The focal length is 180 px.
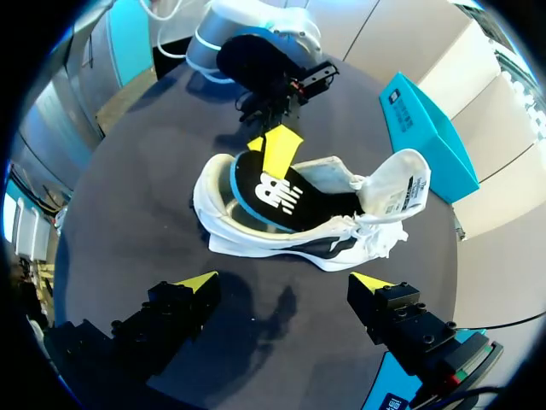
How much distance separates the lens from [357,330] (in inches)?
8.52

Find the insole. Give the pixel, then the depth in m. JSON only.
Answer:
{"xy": [269, 192], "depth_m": 0.140}

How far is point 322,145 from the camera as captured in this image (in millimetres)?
319

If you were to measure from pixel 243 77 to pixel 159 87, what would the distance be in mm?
326

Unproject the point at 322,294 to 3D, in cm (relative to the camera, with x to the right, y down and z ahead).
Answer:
(5.2, 11.6, 22.5)

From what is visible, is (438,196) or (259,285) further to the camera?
(438,196)

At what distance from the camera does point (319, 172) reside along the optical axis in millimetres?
165

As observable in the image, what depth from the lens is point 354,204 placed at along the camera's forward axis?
0.608ft

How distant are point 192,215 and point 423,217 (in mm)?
477

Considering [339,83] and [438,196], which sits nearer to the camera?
[438,196]

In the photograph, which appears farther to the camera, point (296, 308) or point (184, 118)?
point (184, 118)

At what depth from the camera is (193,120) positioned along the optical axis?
26.7 centimetres

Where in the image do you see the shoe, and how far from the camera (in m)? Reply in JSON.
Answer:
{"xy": [257, 240], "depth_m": 0.150}

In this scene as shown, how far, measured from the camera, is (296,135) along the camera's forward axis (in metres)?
0.142

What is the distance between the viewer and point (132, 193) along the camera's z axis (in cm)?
19.7

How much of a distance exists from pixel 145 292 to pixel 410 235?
1.547 feet

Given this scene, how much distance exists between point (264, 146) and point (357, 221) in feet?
0.342

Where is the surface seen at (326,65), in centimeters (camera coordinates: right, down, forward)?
(3.8, -13.3, 12.2)

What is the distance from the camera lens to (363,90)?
0.490m
